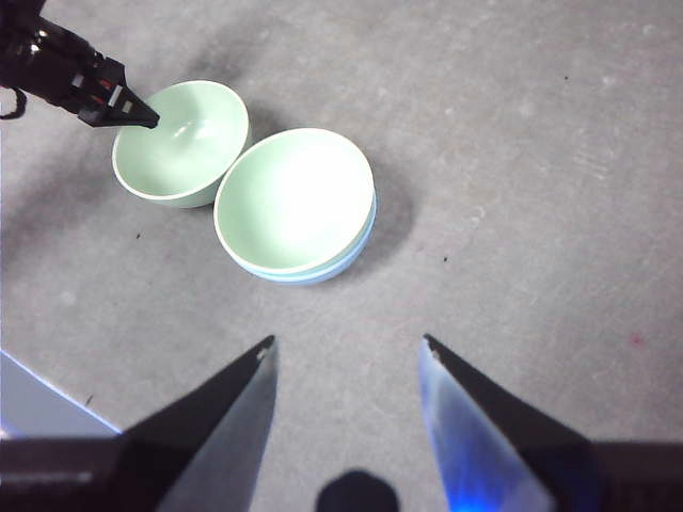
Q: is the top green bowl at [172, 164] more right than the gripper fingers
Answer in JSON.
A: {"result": false}
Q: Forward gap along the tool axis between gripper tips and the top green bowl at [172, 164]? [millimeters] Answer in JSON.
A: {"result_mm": 383}
